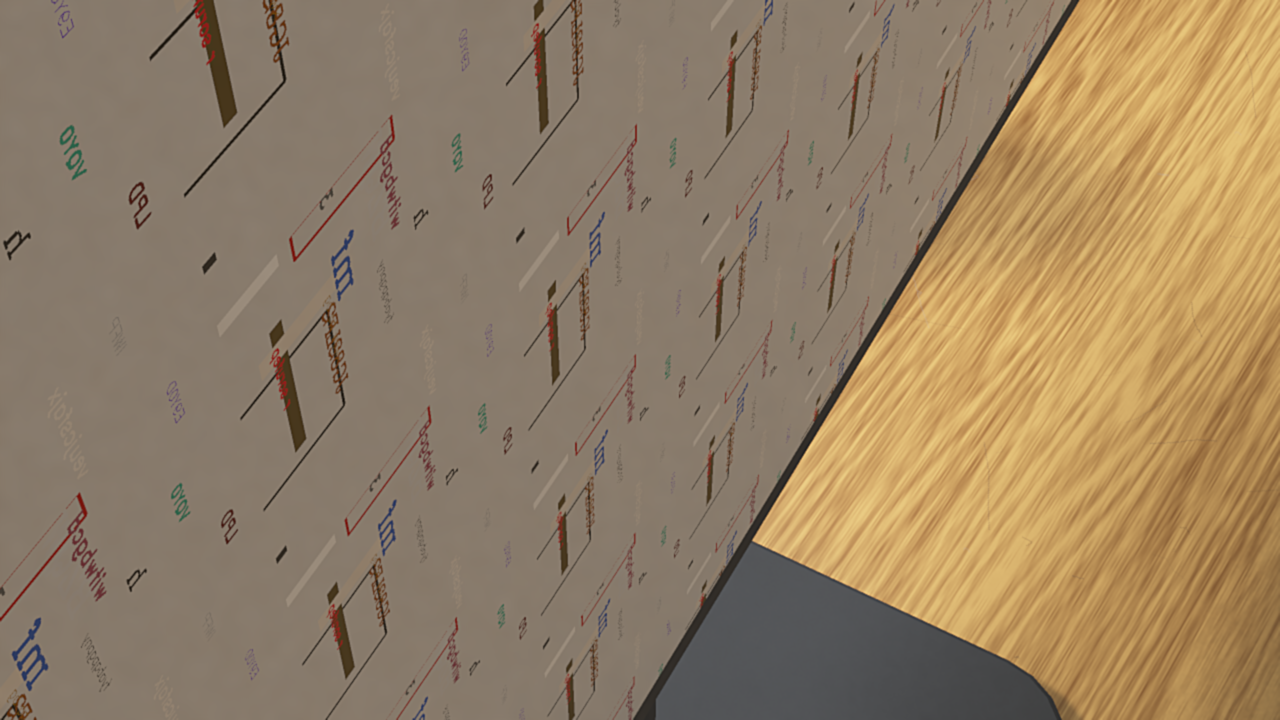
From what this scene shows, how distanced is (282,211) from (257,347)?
0.054 ft

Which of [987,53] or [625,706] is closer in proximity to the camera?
[625,706]

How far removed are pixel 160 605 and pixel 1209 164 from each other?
53.9 centimetres

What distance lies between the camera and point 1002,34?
0.536m

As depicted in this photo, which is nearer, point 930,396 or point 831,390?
point 831,390

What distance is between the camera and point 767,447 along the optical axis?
19.13 inches

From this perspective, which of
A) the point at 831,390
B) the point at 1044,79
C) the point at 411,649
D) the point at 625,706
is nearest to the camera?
the point at 411,649

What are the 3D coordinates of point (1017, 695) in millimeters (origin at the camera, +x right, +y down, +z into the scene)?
(101, 90, 596)

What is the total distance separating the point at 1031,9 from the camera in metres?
0.556

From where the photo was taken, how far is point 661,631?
0.466 meters

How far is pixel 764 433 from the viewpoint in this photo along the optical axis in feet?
1.567

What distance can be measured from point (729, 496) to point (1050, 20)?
0.187 meters

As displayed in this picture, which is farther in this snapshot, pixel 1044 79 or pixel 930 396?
pixel 1044 79

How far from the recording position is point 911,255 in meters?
0.544

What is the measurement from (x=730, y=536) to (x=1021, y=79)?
0.167 metres

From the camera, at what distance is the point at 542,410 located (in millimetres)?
336

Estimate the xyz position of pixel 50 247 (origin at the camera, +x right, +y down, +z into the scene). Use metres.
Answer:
(-0.052, -0.010, 0.195)

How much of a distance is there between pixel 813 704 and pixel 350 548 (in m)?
0.325

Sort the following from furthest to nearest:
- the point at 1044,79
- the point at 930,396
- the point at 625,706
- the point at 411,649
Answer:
the point at 1044,79
the point at 930,396
the point at 625,706
the point at 411,649

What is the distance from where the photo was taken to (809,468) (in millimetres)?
650

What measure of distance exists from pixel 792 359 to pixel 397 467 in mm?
194

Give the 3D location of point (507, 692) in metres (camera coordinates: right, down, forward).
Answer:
(-0.023, 0.057, 0.380)

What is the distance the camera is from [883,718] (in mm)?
591
